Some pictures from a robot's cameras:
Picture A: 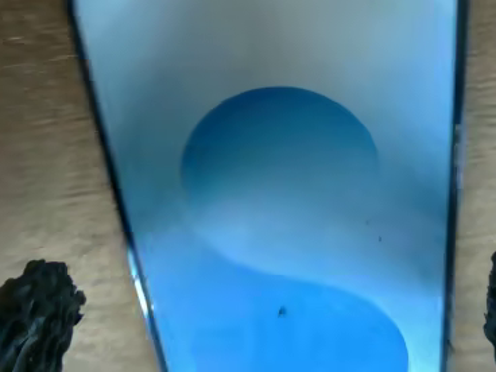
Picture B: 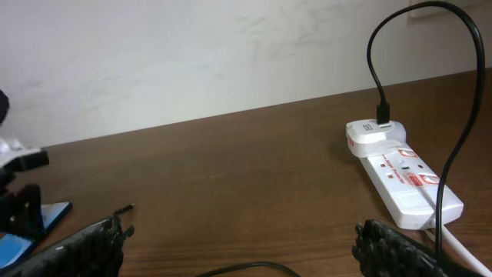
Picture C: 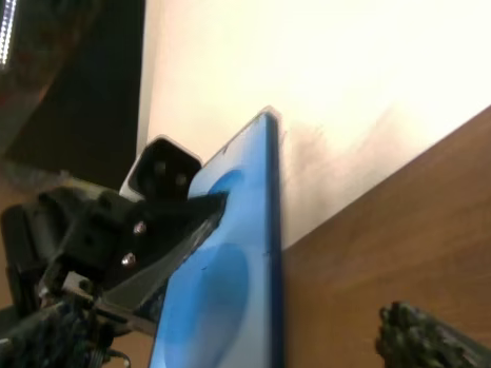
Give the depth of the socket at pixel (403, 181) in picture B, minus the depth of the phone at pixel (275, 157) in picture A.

198 mm

